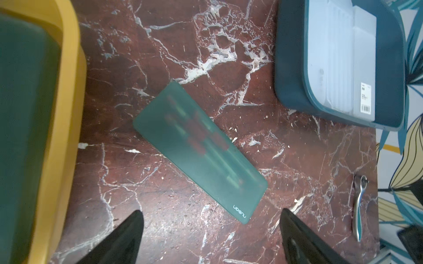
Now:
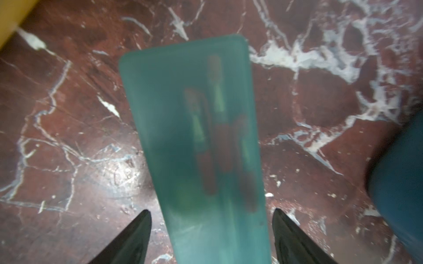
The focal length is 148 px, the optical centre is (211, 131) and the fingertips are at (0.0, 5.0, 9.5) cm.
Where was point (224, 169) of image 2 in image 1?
[202, 138]
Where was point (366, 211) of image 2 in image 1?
[289, 112]
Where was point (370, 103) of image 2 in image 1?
[252, 62]
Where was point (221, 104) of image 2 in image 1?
[183, 112]
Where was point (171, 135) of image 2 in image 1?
[171, 140]
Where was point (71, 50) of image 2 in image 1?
[100, 137]
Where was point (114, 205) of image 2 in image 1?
[164, 196]
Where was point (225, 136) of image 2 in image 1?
[193, 124]
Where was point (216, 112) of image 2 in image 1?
[183, 117]
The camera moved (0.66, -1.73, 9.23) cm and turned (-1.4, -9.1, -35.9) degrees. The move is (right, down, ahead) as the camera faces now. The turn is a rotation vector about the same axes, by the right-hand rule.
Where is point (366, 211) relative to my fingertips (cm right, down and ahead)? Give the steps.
Same point in image 1: (289, 112)
Lens distortion: small, but non-square pixels can throw off triangulation
Depth ≈ 17.0 cm
Right of the camera ≈ 17.9 cm
Down from the camera ≈ 8.7 cm
Offset = (right, down, depth) - fingertips = (17.9, 8.7, 17.0) - (0.0, 5.0, 9.5) = (17.9, 3.7, 7.5) cm
Between the fingers? no
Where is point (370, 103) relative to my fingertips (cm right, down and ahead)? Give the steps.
Same point in image 1: (252, 62)
Lens distortion: small, but non-square pixels can throw off triangulation
Depth ≈ 14.2 cm
Right of the camera ≈ 15.4 cm
Down from the camera ≈ -2.4 cm
Offset = (right, down, depth) - fingertips = (15.4, -2.4, 14.2) - (0.0, 5.0, 9.5) = (15.4, -7.4, 4.7) cm
Between the fingers? no
